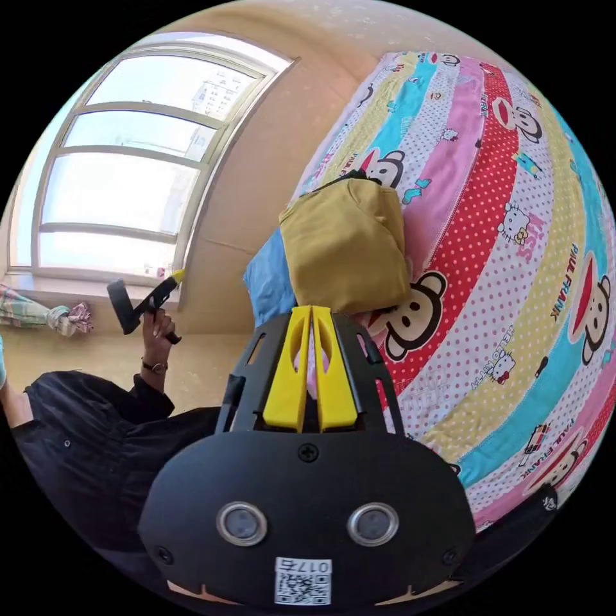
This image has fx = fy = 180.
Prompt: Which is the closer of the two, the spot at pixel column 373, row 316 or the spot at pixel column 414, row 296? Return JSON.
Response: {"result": "spot at pixel column 414, row 296"}

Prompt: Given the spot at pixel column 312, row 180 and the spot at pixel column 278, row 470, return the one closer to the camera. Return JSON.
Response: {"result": "spot at pixel column 278, row 470"}

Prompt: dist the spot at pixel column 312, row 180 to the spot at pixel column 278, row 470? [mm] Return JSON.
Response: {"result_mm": 516}

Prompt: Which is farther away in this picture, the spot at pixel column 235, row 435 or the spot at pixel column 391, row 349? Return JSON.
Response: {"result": "spot at pixel column 391, row 349"}

